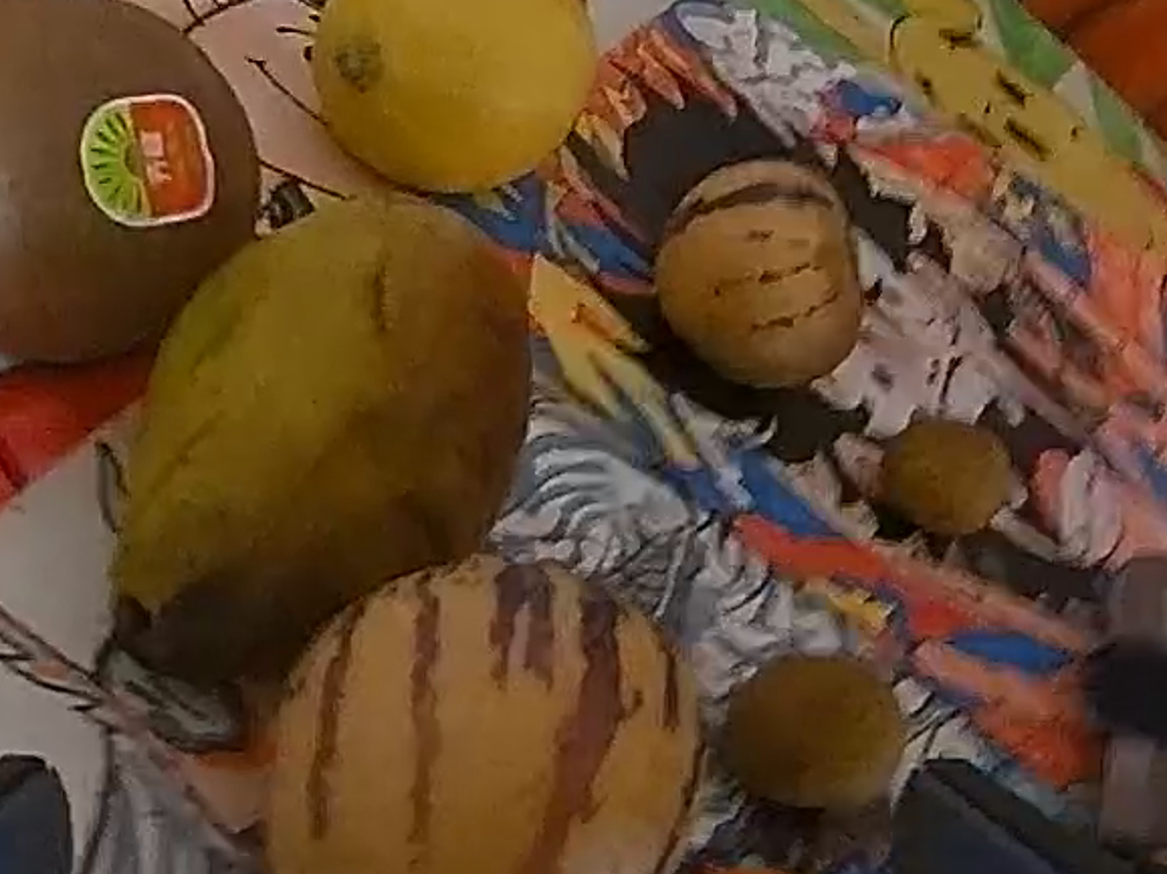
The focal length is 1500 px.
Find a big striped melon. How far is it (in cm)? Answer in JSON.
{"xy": [483, 794], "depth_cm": 14.5}
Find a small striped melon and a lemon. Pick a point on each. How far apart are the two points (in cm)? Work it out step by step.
Small striped melon: pixel (760, 273), depth ~ 28.7 cm
Lemon: pixel (453, 57), depth ~ 27.6 cm
Gap across the image ~ 7.1 cm
Depth gap = 28.7 - 27.6 = 1.1 cm
Straight-line distance = sqrt(gap across the image**2 + depth gap**2) = sqrt(7.1**2 + 1.1**2) = 7.2 cm
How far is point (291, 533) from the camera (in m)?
0.17
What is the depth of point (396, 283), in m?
0.18
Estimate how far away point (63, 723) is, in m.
0.17
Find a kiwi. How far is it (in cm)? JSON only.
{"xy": [59, 178], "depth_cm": 18.4}
